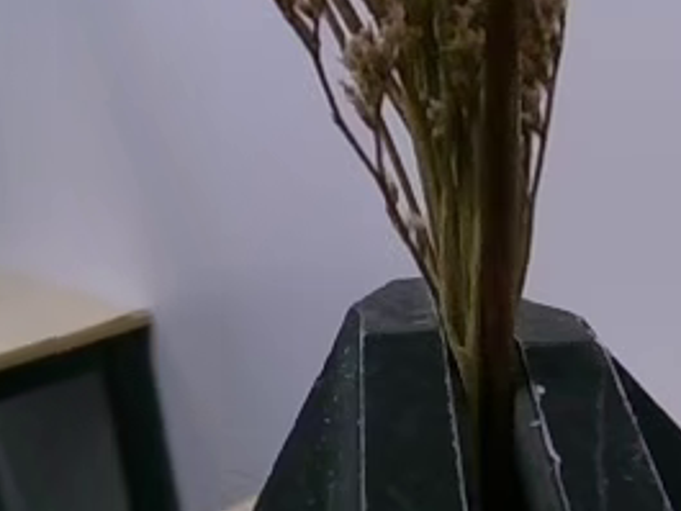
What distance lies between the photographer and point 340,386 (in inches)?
2.97

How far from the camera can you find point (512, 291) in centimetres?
7.5

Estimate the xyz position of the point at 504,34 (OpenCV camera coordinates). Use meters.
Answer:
(0.013, -0.017, 0.076)

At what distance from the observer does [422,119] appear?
0.257 feet

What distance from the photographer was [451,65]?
7.8 centimetres

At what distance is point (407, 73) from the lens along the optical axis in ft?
0.26

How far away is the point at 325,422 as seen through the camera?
73 millimetres

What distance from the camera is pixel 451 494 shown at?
6.4 centimetres

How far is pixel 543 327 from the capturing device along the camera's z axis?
0.08 m

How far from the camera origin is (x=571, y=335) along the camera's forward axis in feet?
0.26
